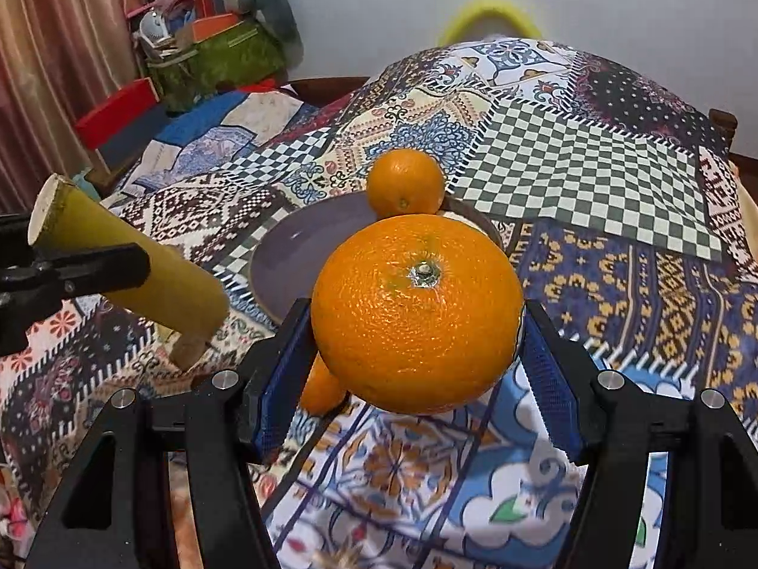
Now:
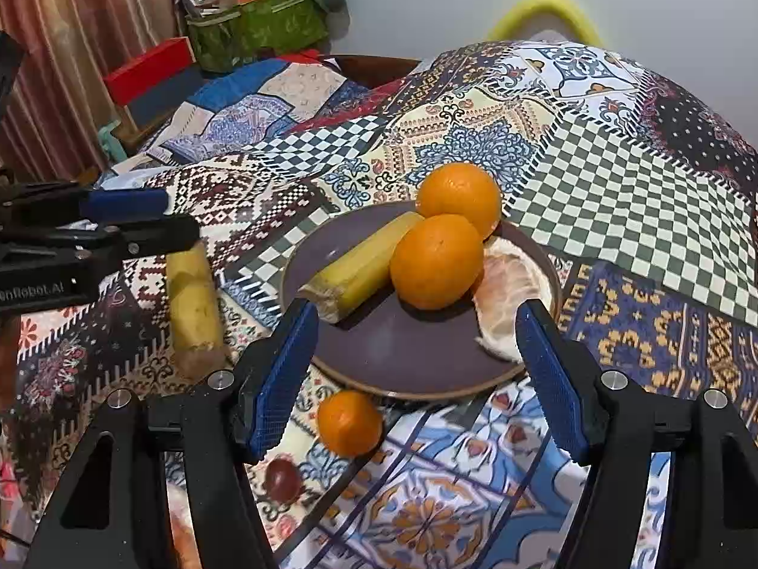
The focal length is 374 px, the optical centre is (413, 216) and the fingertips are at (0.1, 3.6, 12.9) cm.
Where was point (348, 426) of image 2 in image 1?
[317, 386]
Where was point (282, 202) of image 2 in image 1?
[247, 205]
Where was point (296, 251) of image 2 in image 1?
[260, 245]
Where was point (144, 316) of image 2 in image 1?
[131, 319]
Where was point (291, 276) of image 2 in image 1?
[257, 265]
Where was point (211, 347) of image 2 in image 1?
[192, 334]
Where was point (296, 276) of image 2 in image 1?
[261, 264]
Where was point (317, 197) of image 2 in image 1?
[278, 199]
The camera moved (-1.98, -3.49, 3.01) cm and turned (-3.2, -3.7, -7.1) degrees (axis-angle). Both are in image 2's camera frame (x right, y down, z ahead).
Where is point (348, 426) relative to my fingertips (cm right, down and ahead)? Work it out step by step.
In image 1: (317, 386)
Lens distortion: too large to triangulate
Estimated depth ≈ 16.0 cm
Right of the camera ≈ -3.2 cm
Down from the camera ≈ 10.3 cm
Offset = (right, down, depth) - fingertips = (-3.2, 10.3, 16.0) - (0.1, 3.6, 12.9) = (-3.3, 6.7, 3.1) cm
Between the fingers? no
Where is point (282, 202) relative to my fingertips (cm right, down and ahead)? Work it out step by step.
In image 1: (247, 205)
Lens distortion: small
With the camera's turn undone = (247, 205) rotated by (3.2, 3.7, 7.1) degrees = (278, 166)
Shift in y = 166 - 202 = -36 px
Pixels from centre = 166 - 216 = -50 px
Depth = (focal length · move down - pixels from centre · move ahead) / shift = (374 · (-3.49) - (-50) · 3.01) / (-36) = (-1305.26 - (-150.5)) / (-36) = -1154.76 / (-36) = 32.1 cm
Right of the camera ≈ -11.8 cm
Down from the camera ≈ -1.3 cm
Offset = (right, down, depth) - fingertips = (-11.8, -1.3, 32.1) - (0.1, 3.6, 12.9) = (-11.9, -4.9, 19.2) cm
Between the fingers? no
